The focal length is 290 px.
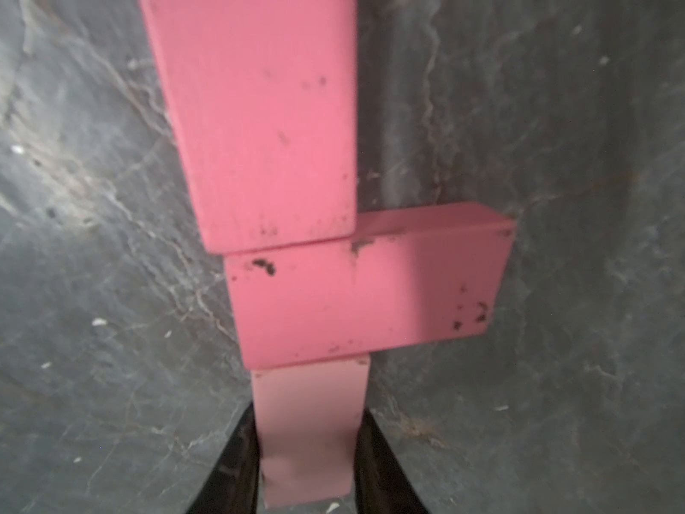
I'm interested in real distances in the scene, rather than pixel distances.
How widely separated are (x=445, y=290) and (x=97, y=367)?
0.295 ft

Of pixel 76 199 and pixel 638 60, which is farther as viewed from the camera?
pixel 638 60

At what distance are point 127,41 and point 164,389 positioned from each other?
0.08 meters

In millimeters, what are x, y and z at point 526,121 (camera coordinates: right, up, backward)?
(42, 29, -71)

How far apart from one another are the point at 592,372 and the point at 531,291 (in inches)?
2.40

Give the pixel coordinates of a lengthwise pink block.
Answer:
(265, 124)

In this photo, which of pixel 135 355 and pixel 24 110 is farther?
pixel 135 355

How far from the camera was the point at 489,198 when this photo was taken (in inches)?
3.08

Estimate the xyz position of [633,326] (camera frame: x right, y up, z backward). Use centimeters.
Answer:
(10.7, -2.4, -12.0)

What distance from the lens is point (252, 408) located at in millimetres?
87

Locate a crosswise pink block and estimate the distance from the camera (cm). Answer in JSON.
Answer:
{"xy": [362, 293], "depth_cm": 6.0}

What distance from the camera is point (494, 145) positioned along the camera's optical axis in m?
0.07

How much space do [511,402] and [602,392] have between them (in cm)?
4.5

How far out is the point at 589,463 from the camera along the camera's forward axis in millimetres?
170

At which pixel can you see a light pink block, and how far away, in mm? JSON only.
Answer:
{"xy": [309, 413], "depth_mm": 75}

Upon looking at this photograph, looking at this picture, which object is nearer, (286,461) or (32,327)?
(32,327)

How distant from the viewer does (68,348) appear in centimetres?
6.5

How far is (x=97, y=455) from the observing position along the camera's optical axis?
0.08 metres

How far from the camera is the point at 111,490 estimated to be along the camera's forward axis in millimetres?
91

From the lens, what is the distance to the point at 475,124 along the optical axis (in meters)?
0.07
